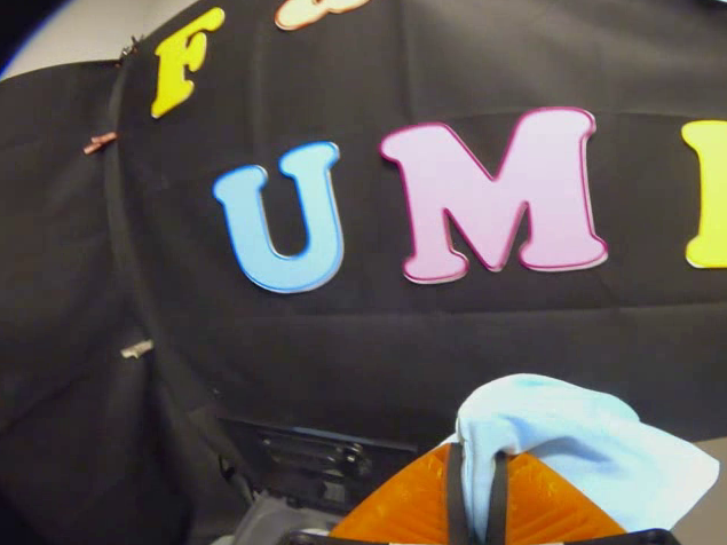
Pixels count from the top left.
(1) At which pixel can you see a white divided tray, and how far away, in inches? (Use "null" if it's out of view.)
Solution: null
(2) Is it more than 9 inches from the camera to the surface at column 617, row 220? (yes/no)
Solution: Yes.
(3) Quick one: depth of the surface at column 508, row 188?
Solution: 22 inches.
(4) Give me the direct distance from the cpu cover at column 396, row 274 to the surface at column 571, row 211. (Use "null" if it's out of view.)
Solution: null
